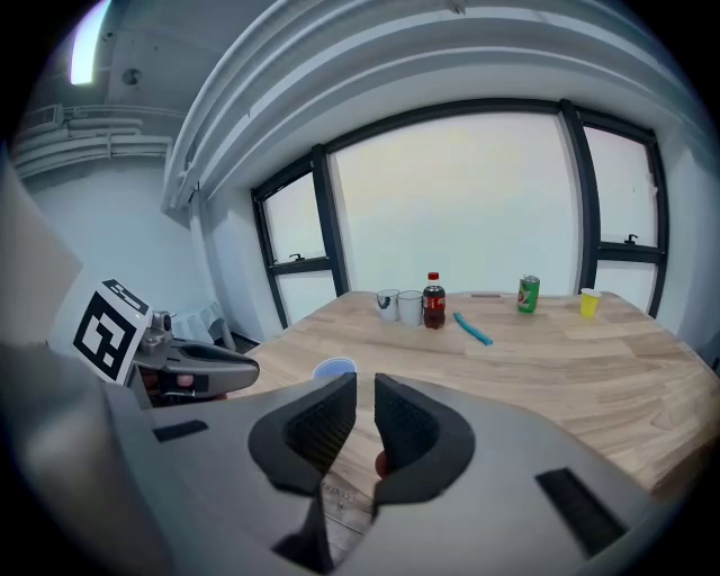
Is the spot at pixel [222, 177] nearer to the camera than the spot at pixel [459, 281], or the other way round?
the spot at pixel [459, 281]
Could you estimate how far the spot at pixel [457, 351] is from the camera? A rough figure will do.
approximately 0.35 metres
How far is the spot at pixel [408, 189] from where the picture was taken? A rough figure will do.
approximately 0.93 metres
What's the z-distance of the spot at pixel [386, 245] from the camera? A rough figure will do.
approximately 1.10 metres
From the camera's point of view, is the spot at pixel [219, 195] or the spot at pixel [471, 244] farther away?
the spot at pixel [219, 195]
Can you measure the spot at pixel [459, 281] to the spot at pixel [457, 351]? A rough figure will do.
approximately 0.75 metres
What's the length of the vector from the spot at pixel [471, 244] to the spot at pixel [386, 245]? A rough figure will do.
approximately 0.53 metres
